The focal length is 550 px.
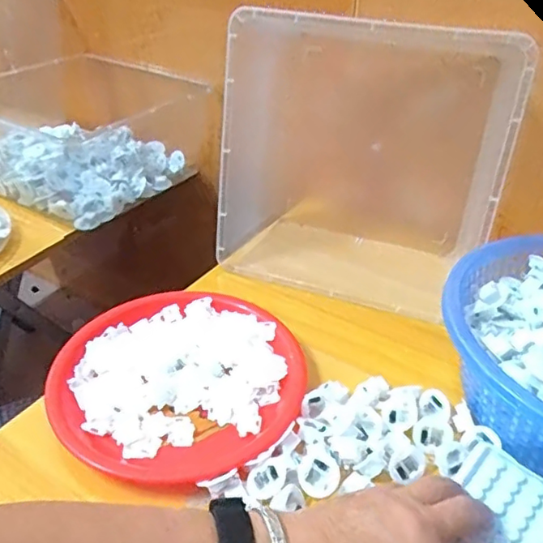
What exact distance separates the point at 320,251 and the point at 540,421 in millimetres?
374

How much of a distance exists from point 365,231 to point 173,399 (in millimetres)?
375

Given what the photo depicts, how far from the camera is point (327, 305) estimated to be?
63.2cm

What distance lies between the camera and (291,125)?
747mm

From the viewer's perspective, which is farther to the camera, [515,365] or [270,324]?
[270,324]

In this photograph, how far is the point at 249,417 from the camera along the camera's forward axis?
49.3 centimetres

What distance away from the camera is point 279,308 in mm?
624

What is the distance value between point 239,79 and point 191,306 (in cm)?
25.3

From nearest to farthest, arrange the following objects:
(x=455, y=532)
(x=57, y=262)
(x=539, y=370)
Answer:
(x=455, y=532), (x=539, y=370), (x=57, y=262)

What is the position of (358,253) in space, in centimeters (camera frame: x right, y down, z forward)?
(11.4, -2.4, 72.1)

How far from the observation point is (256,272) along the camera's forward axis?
2.233 feet

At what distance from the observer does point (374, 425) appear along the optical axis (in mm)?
488

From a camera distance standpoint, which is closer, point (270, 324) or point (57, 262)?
point (270, 324)

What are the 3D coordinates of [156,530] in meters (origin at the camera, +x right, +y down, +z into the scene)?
(-0.061, 0.138, 0.296)

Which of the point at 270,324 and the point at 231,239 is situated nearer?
the point at 270,324

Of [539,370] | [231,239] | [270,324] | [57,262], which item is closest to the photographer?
[539,370]

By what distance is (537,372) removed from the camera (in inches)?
17.14

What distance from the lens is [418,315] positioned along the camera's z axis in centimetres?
62.0

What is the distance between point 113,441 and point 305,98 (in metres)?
0.483

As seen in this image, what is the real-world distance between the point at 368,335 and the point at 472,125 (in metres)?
0.284

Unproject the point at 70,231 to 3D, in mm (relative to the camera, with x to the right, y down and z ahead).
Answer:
(-279, -56, 761)

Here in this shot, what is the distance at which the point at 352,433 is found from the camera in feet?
1.533

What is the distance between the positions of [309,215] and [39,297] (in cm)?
94.5
